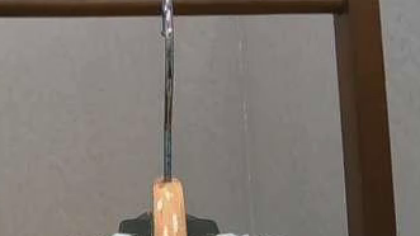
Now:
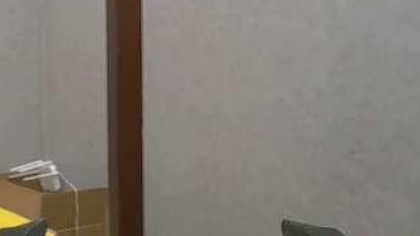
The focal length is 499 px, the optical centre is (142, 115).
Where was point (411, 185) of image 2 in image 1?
out of view
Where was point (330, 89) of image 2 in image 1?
out of view
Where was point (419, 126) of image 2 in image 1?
out of view
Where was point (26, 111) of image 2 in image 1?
[229, 181]
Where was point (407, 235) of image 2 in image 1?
out of view
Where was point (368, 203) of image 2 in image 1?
out of view
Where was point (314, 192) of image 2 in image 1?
out of view
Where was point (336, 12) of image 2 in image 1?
out of view
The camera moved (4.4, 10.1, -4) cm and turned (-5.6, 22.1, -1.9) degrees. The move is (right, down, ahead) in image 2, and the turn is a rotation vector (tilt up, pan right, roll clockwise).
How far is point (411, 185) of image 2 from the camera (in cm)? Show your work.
In image 1: out of view, so can't triangulate
Estimated depth ≈ 113.5 cm
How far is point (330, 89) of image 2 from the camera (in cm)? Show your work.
In image 1: out of view, so can't triangulate
Estimated depth ≈ 121.0 cm
